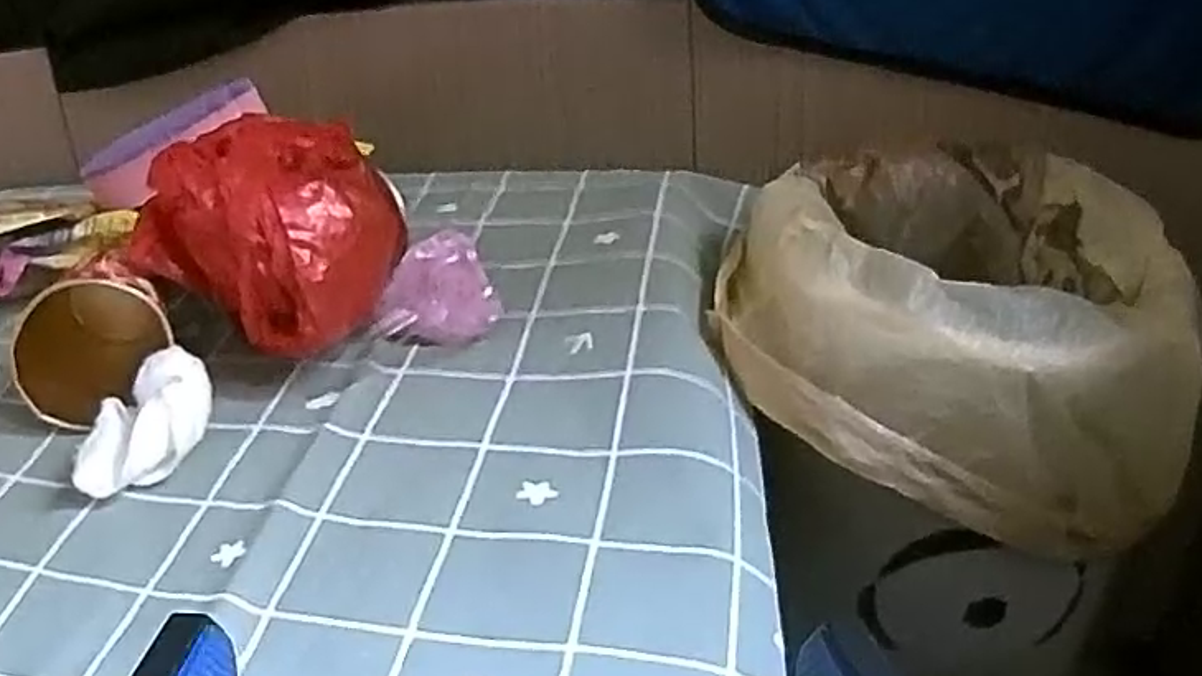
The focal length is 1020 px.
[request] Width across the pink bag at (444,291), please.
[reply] 2.1 in.
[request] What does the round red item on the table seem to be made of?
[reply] It seems to be made of thin, shiny plastic.
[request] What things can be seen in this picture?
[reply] Table with a cloth, plastic bags, tipped cup, twisted white tissue, lined trash bin
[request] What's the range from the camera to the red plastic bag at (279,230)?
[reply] 15.3 in.
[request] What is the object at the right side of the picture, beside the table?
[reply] A trash bin with a bag liner
